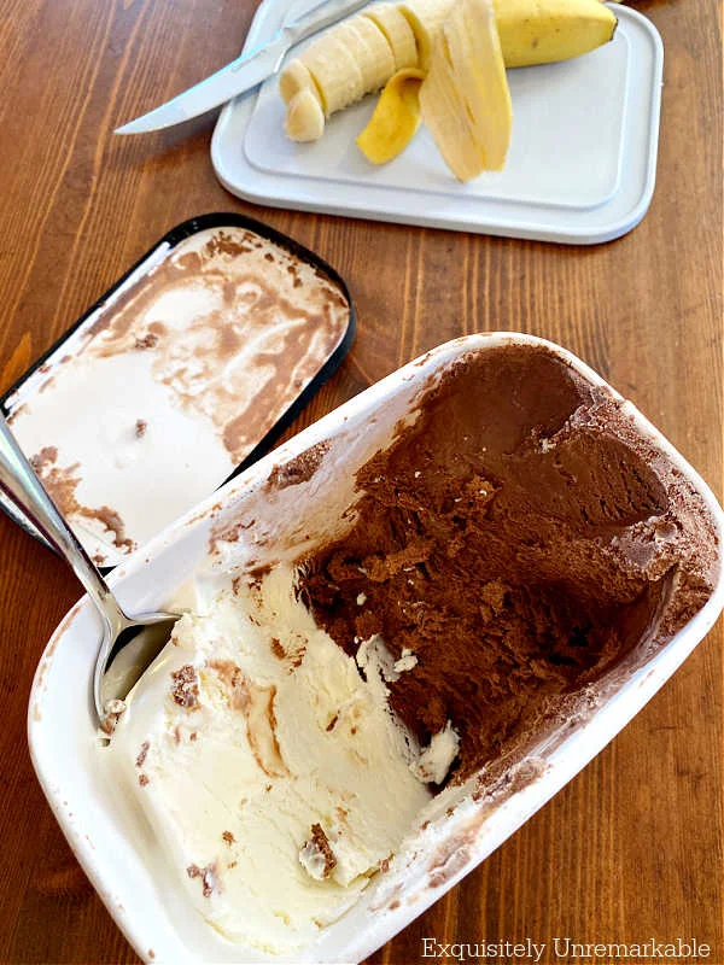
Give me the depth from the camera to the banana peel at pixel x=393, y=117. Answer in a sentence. The camera sees the banana peel at pixel x=393, y=117 at a depth of 512 mm.
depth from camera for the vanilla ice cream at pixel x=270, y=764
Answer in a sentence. The camera is separated from the vanilla ice cream at pixel x=270, y=764 by 392 mm.
